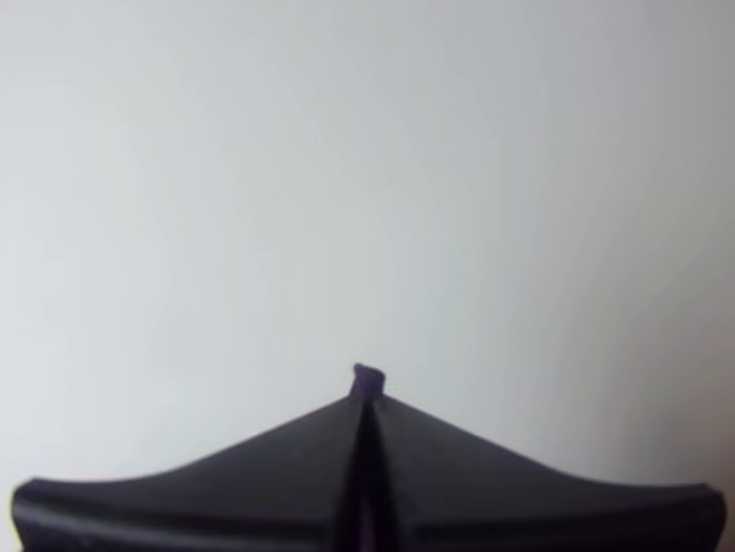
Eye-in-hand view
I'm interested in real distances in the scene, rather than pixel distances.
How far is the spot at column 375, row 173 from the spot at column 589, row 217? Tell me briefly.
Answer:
Looks like 24.3 centimetres.
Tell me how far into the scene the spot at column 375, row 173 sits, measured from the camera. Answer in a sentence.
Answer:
Its depth is about 49.1 centimetres.
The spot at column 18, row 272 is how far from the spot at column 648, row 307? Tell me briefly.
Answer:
Around 70.9 centimetres.
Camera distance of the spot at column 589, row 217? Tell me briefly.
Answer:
53.2 centimetres, roughly.
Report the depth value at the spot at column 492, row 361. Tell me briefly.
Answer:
53.0 centimetres from the camera.
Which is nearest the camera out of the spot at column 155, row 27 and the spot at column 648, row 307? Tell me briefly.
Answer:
Looks like the spot at column 155, row 27.
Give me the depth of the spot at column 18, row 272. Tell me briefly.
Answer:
45.2 centimetres.
